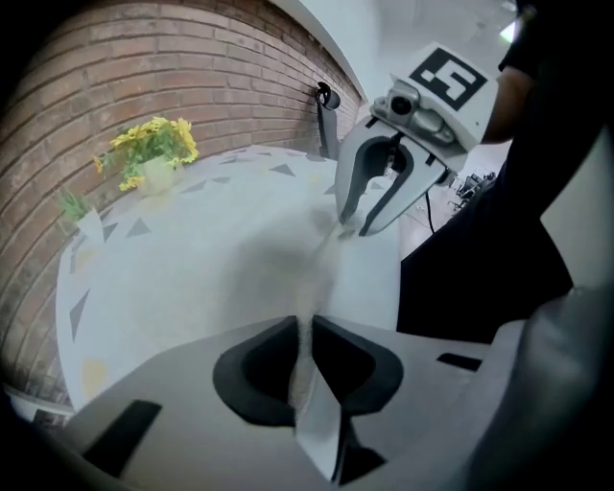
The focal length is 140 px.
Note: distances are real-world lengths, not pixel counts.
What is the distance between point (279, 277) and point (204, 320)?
0.265ft

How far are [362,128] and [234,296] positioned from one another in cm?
20.8

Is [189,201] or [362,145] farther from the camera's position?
[189,201]

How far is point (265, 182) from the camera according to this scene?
0.29 m

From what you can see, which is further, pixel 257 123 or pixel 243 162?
pixel 257 123

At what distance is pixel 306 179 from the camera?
0.32 meters

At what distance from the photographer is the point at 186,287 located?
12.0 cm

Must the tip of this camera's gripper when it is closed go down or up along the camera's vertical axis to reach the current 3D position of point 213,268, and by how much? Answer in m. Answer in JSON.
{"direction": "up", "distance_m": 0.029}

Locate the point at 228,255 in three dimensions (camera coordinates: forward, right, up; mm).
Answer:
(154, -85, -11)

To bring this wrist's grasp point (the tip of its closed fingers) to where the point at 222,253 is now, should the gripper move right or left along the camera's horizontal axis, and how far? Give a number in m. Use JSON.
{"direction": "left", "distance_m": 0.102}

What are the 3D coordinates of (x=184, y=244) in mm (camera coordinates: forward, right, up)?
(155, -152, 3)

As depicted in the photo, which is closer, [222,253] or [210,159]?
[222,253]

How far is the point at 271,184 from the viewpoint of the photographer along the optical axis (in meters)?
0.29

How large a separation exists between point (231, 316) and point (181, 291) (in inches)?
2.43

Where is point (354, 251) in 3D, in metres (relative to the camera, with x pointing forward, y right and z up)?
(0.181, 0.066, -0.007)

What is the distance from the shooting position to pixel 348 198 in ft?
0.42

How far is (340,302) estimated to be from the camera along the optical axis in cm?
13.2

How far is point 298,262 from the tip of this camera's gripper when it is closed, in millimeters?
62

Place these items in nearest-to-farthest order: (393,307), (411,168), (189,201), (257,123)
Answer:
(411,168)
(393,307)
(189,201)
(257,123)

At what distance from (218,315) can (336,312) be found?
0.11 m

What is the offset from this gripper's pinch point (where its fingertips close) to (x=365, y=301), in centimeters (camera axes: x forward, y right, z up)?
(2.5, 5.5, -0.3)

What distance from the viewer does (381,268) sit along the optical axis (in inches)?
6.55

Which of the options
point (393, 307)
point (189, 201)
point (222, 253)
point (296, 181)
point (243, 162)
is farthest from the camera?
point (243, 162)

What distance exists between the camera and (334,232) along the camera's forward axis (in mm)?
202

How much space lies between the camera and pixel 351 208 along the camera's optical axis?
132 millimetres

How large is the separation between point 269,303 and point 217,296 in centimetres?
5.0

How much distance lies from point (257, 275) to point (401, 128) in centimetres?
20.3
